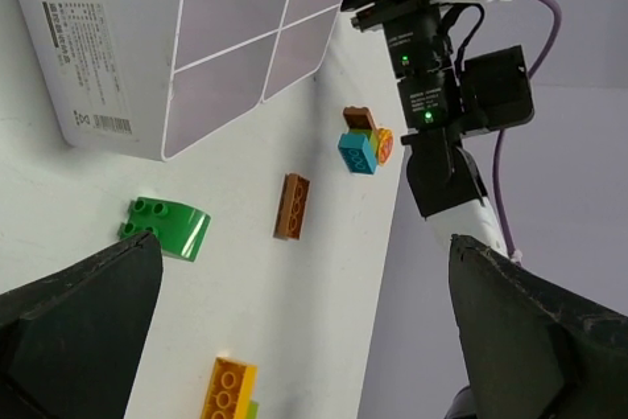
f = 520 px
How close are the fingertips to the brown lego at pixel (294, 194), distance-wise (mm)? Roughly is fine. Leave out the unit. 371
